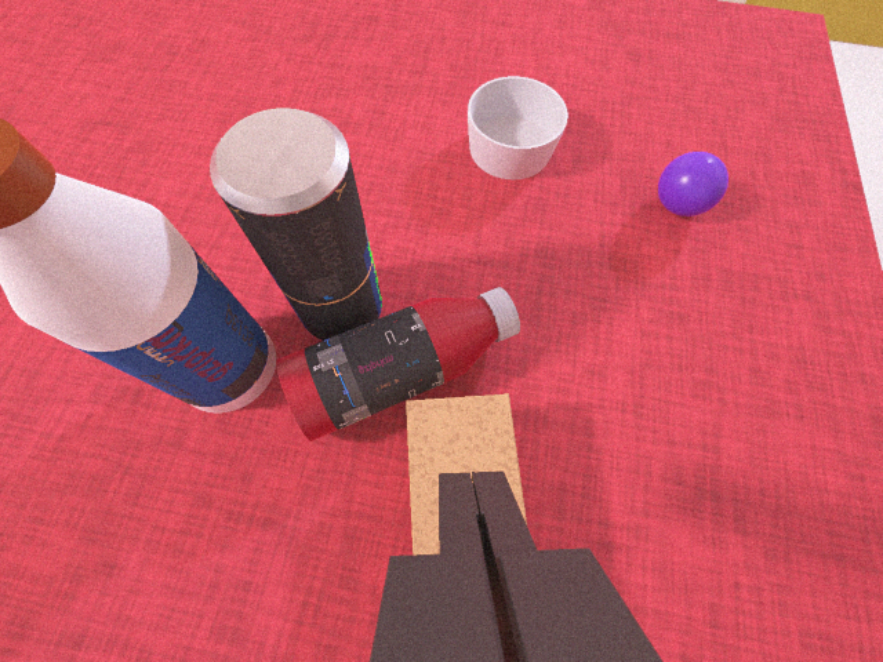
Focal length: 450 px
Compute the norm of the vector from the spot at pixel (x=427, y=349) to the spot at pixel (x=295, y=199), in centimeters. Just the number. 10.2
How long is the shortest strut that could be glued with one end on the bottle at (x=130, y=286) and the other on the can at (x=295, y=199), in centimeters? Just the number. 2.1
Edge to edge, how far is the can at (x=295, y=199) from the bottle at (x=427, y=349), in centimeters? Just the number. 0.5
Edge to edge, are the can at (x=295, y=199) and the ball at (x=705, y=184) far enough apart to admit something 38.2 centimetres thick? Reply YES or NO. NO
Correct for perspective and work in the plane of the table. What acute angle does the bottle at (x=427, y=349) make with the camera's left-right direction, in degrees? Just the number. 25
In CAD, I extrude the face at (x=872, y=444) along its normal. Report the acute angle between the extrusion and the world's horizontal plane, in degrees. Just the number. 90
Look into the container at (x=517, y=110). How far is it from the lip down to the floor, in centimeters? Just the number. 3.1
